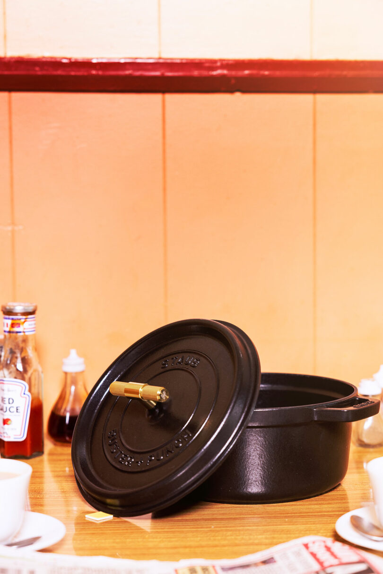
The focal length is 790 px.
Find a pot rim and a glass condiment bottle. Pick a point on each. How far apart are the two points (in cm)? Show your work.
Pot rim: at (300, 409), depth ≈ 91.1 cm
Glass condiment bottle: at (68, 399), depth ≈ 119.5 cm
Difference across the image ≈ 31.4 cm
Depth difference = 119.5 − 91.1 = 28.4 cm
Total distance = √(difference across the image² + depth difference²) = √(31.4² + 28.4²) = 42.3 cm
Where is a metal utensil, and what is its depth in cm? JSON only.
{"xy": [23, 542], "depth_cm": 83.2}
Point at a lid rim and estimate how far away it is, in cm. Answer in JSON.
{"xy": [197, 458], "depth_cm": 85.7}
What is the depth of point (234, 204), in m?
1.305
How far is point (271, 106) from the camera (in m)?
1.309
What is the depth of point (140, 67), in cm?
126.9
